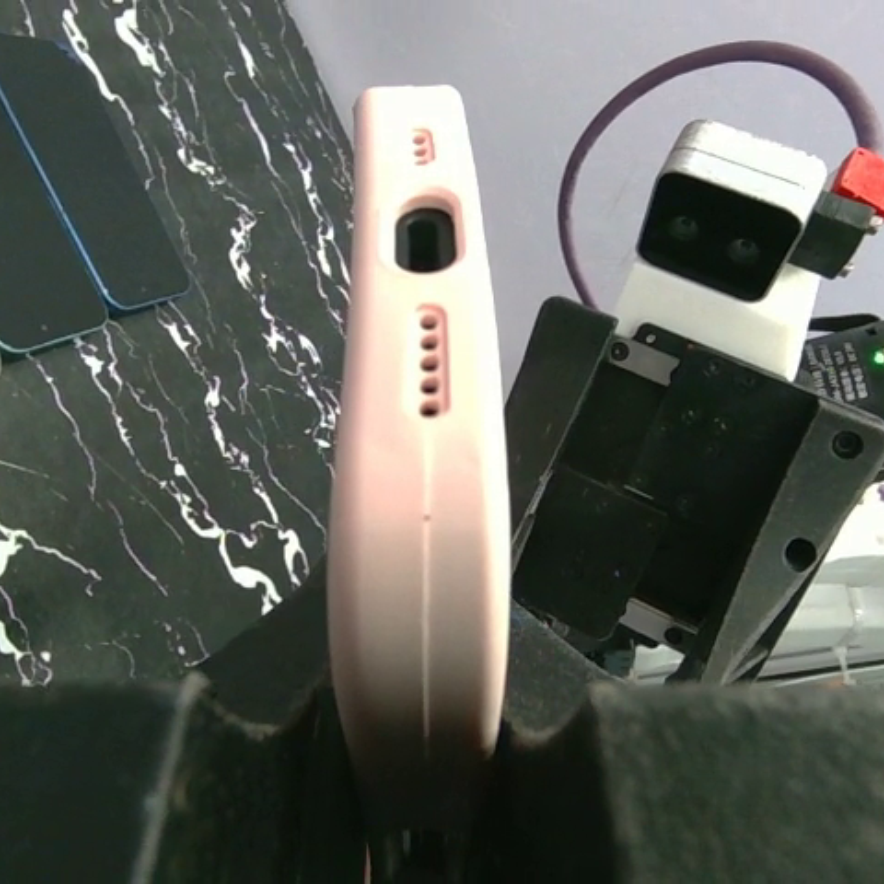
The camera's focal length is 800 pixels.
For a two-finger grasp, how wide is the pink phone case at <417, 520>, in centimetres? Around 1.4 centimetres
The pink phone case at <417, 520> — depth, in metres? Around 0.064 metres
